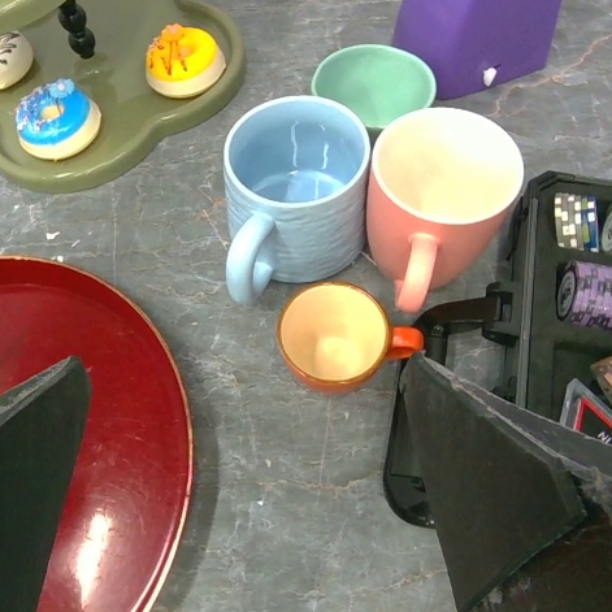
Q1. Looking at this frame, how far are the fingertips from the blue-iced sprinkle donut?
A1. roughly 15.3 inches

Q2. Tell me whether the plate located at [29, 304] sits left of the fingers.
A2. Yes

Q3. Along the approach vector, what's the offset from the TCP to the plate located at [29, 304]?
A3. 7.0 inches in the pointing direction.

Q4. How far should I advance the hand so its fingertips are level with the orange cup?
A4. Close to 4.3 inches.

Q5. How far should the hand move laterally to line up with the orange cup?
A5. That's 2.1 inches to the right.

